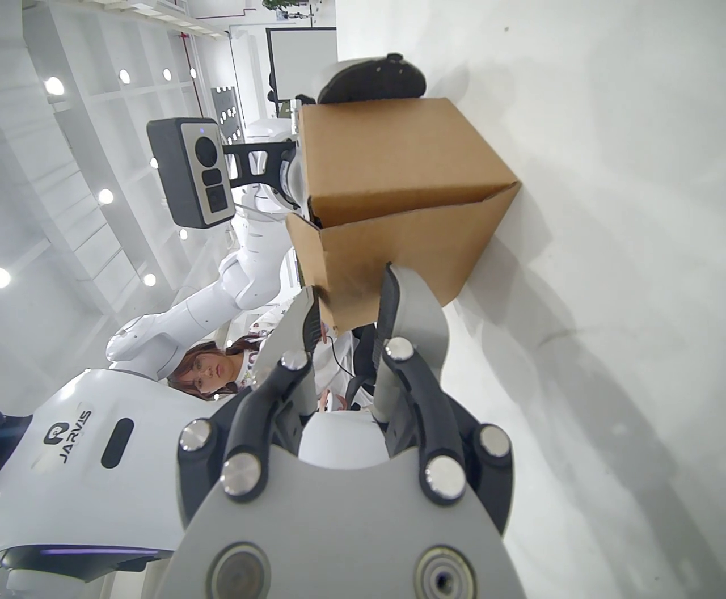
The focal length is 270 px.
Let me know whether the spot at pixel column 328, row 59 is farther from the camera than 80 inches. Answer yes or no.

No

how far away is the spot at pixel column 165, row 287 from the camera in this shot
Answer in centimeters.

It's about 456.5 centimeters away.

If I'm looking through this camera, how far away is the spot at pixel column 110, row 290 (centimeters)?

375.3 centimeters.

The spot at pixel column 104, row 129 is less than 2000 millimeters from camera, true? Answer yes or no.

No

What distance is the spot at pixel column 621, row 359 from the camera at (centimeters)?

Looks like 6.7 centimeters.

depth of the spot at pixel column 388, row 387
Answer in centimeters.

About 8.3 centimeters from the camera.

